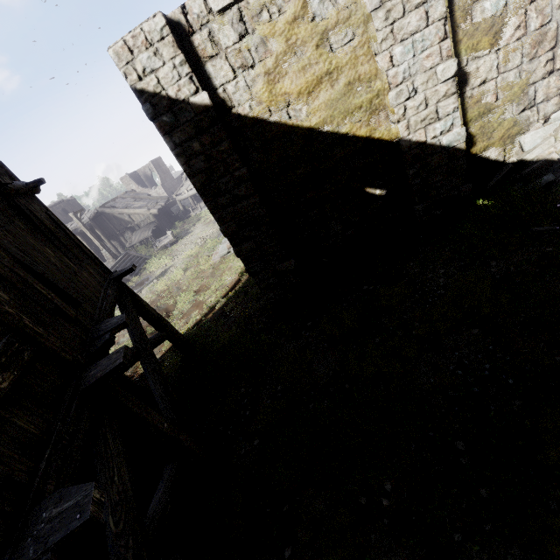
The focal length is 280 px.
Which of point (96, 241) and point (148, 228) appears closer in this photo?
point (96, 241)

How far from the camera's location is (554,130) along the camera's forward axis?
20.5 ft

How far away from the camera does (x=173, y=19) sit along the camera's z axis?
5371mm

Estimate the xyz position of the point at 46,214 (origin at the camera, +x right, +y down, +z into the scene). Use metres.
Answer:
(-5.48, -1.53, 6.57)

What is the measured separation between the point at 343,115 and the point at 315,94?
0.74 metres

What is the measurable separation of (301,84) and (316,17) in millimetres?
1095

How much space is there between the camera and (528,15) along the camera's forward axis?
546cm

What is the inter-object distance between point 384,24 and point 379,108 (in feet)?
4.54

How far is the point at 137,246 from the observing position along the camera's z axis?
32.8m

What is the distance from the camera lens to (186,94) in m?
5.76

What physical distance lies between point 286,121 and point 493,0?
4.41 meters

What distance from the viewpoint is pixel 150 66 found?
5527 millimetres

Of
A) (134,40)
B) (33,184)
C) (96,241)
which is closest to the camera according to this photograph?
(134,40)

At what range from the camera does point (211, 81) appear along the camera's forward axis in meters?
5.89

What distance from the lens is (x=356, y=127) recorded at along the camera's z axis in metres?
6.33

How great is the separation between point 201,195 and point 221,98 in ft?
6.97

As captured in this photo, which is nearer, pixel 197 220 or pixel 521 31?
pixel 521 31

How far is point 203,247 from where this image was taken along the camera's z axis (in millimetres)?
20859

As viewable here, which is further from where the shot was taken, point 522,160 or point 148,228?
point 148,228

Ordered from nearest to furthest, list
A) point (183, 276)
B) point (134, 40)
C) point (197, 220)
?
point (134, 40), point (183, 276), point (197, 220)

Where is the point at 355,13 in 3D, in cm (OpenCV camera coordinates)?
(144, -507, 533)

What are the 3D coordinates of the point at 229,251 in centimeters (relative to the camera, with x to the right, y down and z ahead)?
(-308, -174, 1716)

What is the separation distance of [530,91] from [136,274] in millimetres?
24316
